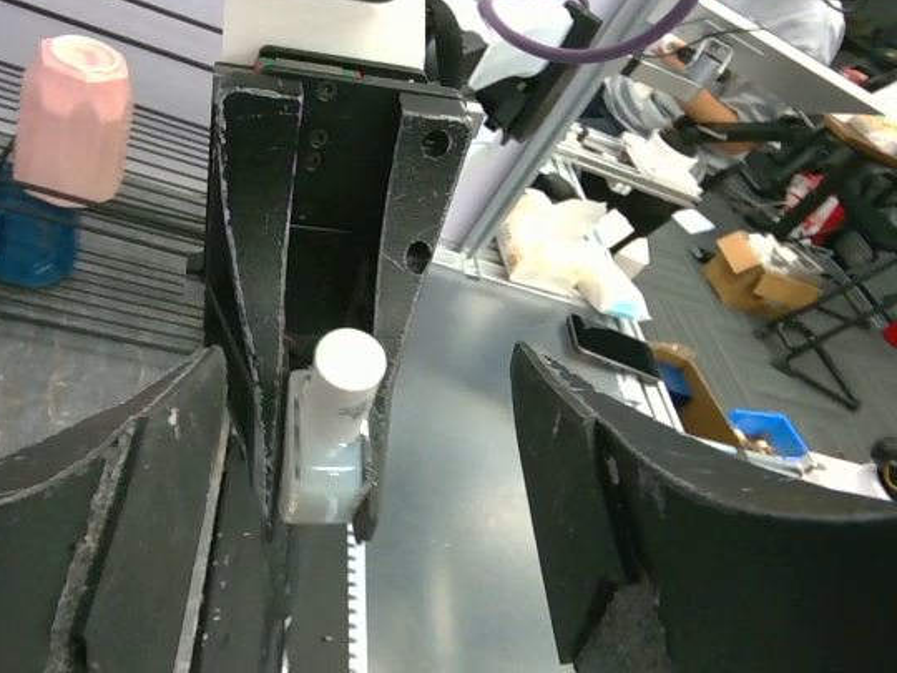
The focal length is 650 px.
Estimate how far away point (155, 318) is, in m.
0.641
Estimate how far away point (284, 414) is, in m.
0.179
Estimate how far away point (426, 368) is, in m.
0.754
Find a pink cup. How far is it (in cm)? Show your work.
Pixel: (75, 108)
Endpoints: (64, 194), (85, 37)
Span in pixels = sqrt((85 - 64)**2 + (194 - 37)**2) = 158 px
True span ~ 11.7 cm
Distance = focal length * true span / span in pixels = 650 * 11.7 / 158 = 48.1 cm
